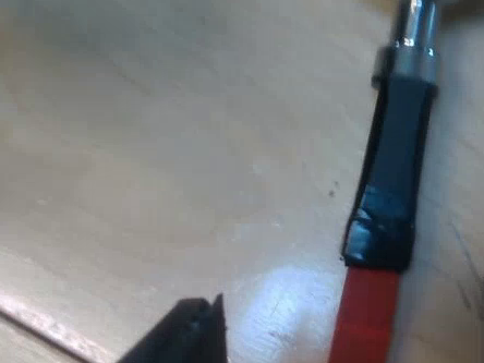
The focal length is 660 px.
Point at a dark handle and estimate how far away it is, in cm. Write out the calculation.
Location: (378, 243)
Edge pixels: (373, 269), (407, 77)
Size in pixels = √((407 - 373)² + (269 - 77)²) = 195 px
Real size ≈ 7.1 cm
Depth = focal length × real size / size in pixels = 660 × 7.1 / 195 = 24.0 cm
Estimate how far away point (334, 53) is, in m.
0.283
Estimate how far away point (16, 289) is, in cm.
26.7
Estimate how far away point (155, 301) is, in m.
0.267
